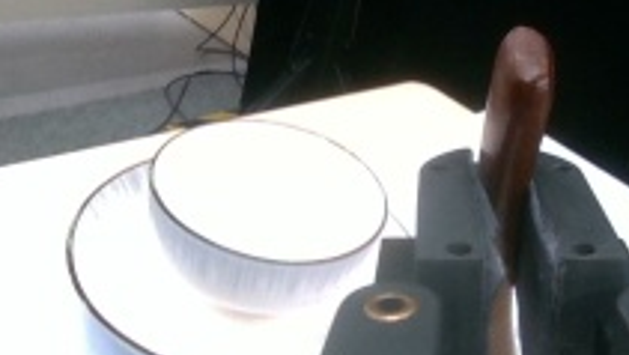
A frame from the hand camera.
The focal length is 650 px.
**Question:** Report the depth value at point (x=168, y=123).
(A) 129.3 in
(B) 39.9 in
(C) 71.8 in
**Answer:** C

**Question:** Now determine: point (x=22, y=192) or point (x=67, y=299), which is farther from the camera?
(A) point (x=67, y=299)
(B) point (x=22, y=192)
**Answer:** B

**Question:** Depth of point (x=126, y=61) from the viewer?
(A) 79.0 in
(B) 124.8 in
**Answer:** A

**Question:** closest to cam between point (x=469, y=278) and point (x=225, y=52)?
(A) point (x=225, y=52)
(B) point (x=469, y=278)
**Answer:** B

**Question:** I want to know how far point (x=523, y=76) is from point (x=225, y=52).
(A) 40.2 in
(B) 88.1 in
(C) 18.3 in
**Answer:** B

**Question:** how far is point (x=469, y=278) from point (x=67, y=299) in real life
(A) 24.0 in
(B) 11.7 in
**Answer:** B

**Question:** Let me check the distance from point (x=168, y=123) to point (x=126, y=61).
(A) 12.2 in
(B) 23.7 in
**Answer:** A

